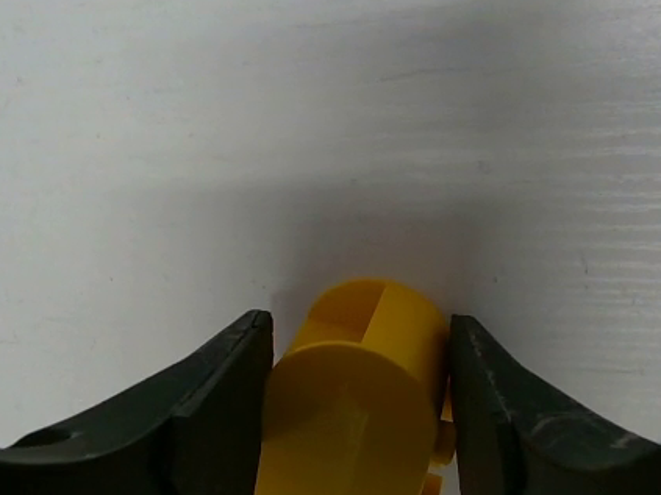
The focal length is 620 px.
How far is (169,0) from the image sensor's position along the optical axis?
0.450 feet

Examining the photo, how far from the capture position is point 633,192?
125 millimetres

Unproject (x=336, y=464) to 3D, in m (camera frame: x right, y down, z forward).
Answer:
(0.001, 0.046, 0.130)

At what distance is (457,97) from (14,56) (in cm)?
10.6

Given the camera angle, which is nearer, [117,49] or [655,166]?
[655,166]

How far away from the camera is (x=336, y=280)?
0.501ft

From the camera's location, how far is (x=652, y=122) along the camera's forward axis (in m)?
0.119

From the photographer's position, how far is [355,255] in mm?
148

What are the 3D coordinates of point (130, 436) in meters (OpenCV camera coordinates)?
(-0.024, 0.023, 0.076)

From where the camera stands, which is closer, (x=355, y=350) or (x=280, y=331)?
(x=355, y=350)

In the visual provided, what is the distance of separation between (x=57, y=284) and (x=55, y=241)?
1.4 centimetres

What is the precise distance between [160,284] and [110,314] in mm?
20

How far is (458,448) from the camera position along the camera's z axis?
12.5 cm

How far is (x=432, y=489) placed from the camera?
0.142 m

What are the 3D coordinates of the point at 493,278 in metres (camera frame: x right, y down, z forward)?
(0.038, 0.007, 0.141)

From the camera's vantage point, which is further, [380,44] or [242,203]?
[242,203]

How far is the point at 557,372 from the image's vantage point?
146 millimetres

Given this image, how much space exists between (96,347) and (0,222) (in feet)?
0.140

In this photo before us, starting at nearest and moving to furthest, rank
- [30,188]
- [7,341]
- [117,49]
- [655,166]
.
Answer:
1. [655,166]
2. [117,49]
3. [30,188]
4. [7,341]

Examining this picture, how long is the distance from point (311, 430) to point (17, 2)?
11.8 cm

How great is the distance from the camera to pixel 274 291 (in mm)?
159

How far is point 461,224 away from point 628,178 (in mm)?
37

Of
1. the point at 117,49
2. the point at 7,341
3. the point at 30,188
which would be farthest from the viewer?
the point at 7,341
